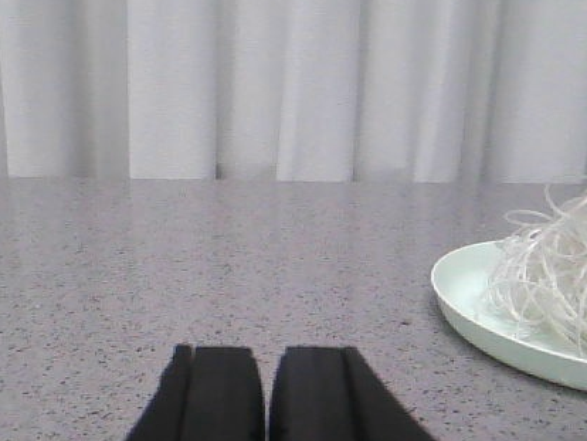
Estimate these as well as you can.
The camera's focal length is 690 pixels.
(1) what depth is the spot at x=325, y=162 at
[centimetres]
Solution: I'd say 73.2 cm.
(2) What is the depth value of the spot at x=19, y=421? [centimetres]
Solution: Approximately 29.5 cm.
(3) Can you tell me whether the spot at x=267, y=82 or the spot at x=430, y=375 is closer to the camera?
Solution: The spot at x=430, y=375 is nearer the lens.
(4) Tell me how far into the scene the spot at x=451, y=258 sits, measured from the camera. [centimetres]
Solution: Its depth is about 44.9 cm.
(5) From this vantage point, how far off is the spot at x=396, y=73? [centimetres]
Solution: About 73.0 cm.
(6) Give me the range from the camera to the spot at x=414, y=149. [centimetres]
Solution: 74.5 cm or so.
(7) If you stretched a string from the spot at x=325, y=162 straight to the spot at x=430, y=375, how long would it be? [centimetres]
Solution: Around 41.5 cm.
